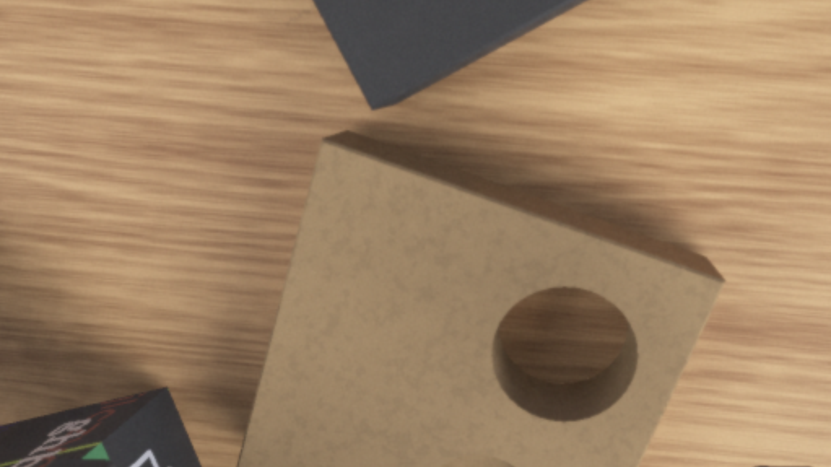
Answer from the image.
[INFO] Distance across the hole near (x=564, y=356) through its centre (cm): 2.5 centimetres
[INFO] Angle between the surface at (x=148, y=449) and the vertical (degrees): 0°
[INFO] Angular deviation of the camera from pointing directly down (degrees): 17°
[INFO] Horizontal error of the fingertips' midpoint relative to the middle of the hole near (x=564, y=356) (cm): 2.5 centimetres
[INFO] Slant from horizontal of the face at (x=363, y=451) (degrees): 0°
